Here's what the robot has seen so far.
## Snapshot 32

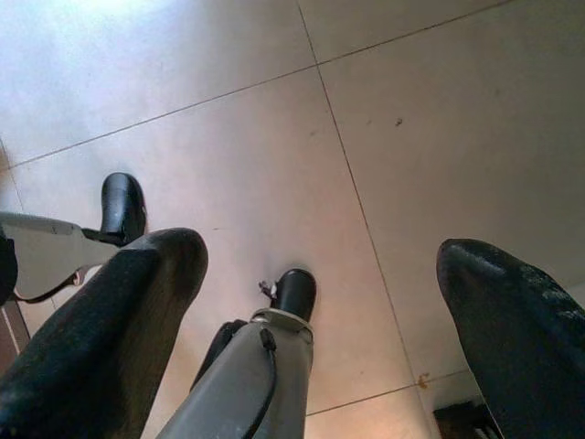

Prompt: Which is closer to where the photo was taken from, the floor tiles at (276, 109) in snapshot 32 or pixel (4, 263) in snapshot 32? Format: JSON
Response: {"estimate": "pixel (4, 263) in snapshot 32"}

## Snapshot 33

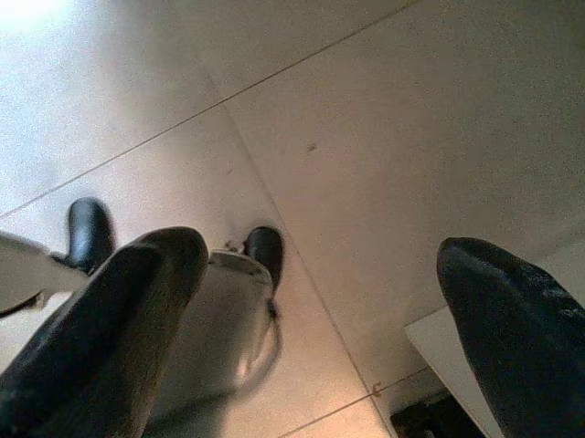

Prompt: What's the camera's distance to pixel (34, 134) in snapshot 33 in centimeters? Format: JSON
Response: {"estimate_cm": 59.2}

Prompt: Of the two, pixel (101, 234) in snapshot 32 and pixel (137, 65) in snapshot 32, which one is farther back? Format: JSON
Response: {"estimate": "pixel (137, 65) in snapshot 32"}

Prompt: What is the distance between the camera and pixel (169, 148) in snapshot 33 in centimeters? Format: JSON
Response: {"estimate_cm": 58.9}

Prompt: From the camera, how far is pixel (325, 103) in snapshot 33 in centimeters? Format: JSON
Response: {"estimate_cm": 57.9}

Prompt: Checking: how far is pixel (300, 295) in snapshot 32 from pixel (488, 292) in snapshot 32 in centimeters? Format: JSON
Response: {"estimate_cm": 52.6}

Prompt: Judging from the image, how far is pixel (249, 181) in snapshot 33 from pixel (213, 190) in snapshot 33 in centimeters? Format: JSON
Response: {"estimate_cm": 6.0}

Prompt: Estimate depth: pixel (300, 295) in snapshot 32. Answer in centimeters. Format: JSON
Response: {"estimate_cm": 59.1}

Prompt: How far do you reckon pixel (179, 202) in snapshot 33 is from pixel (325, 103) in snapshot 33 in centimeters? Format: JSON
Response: {"estimate_cm": 28.2}

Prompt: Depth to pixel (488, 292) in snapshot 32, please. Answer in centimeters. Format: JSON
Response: {"estimate_cm": 7.8}

